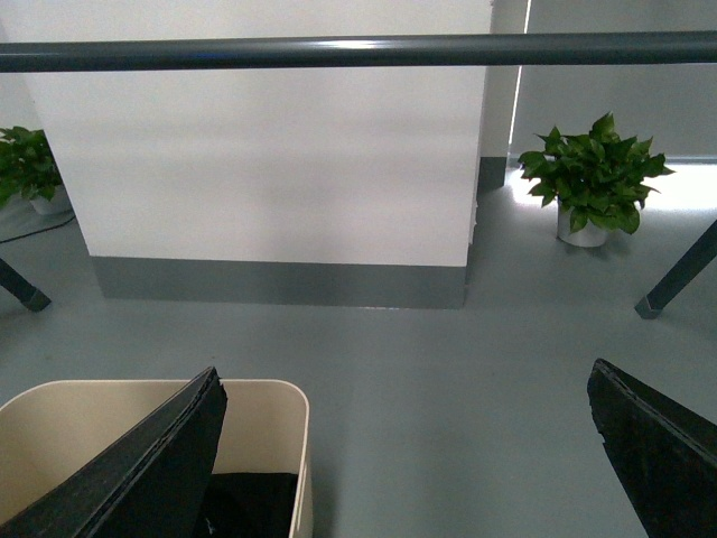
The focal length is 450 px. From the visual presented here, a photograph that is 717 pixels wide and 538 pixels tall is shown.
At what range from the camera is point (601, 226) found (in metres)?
1.204

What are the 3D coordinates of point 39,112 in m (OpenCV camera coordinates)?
(-0.642, -0.325, 0.889)

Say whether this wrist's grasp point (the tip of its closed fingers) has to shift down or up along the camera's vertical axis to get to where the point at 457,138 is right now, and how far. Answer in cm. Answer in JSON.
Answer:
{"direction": "up", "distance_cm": 28.5}

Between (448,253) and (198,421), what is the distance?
37.39 inches

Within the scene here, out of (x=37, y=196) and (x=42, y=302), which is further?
(x=37, y=196)

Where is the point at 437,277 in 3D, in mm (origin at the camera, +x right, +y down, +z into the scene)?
(181, 7, 1033)

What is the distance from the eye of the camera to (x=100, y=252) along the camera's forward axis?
3.518 ft

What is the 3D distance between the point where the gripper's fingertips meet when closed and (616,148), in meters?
1.382

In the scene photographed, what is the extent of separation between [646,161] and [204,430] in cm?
145.7

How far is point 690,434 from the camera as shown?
73 mm

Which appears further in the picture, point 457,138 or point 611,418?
point 457,138

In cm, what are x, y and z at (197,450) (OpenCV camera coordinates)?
(-3.1, 3.4, 8.5)

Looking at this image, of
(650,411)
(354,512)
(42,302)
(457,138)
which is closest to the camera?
(650,411)

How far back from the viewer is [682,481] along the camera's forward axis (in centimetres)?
7.4

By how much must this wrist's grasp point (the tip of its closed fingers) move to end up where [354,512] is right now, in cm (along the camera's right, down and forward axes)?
(-1.4, 32.6, 54.8)

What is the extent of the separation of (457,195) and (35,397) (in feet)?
2.555

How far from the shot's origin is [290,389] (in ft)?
1.734

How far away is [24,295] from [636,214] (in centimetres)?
158.7

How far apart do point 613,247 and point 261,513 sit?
1.213m

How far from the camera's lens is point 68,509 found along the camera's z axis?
6.0 centimetres

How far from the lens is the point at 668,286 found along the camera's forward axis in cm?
93.7

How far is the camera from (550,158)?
1.374m

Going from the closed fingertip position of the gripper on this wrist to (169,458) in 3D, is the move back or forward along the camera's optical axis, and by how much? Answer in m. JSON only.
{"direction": "back", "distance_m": 0.026}

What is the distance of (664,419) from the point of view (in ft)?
0.253

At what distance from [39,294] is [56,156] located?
0.384 metres

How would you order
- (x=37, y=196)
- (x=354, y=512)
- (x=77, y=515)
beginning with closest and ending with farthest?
1. (x=77, y=515)
2. (x=354, y=512)
3. (x=37, y=196)
